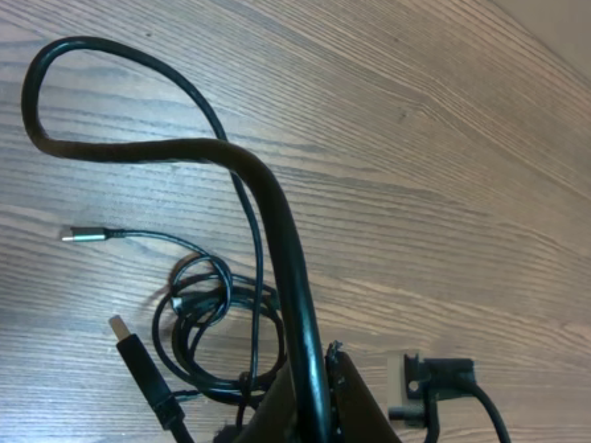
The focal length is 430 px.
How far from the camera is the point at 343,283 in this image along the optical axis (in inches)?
17.63

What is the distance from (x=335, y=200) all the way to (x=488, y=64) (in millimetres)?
284

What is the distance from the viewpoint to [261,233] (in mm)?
403

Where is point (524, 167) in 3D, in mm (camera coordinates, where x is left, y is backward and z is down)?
(-319, -575, -76)

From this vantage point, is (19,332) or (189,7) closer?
(19,332)

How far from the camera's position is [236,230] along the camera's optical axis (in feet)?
1.274

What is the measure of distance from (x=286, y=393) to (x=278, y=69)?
1.194ft

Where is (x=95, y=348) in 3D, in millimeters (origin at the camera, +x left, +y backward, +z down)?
(154, -344, 99)

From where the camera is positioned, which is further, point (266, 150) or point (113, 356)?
point (266, 150)

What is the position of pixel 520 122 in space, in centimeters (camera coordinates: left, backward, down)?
(-30.7, -56.2, -13.5)

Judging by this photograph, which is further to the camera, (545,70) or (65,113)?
(545,70)

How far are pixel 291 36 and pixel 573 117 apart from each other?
0.481 meters

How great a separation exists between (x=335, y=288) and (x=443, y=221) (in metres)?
0.168

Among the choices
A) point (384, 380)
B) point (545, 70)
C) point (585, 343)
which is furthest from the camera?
point (585, 343)

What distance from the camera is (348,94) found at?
0.432 m

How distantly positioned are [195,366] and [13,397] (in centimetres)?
12.8

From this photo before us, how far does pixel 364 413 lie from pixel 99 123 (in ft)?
1.072

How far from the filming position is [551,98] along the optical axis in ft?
1.942

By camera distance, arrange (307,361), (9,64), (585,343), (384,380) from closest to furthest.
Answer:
(307,361)
(9,64)
(384,380)
(585,343)

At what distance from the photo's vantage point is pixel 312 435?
2.65 inches

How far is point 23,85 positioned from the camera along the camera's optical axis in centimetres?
30.8

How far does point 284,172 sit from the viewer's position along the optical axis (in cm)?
40.6

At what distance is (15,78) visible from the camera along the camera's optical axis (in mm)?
306
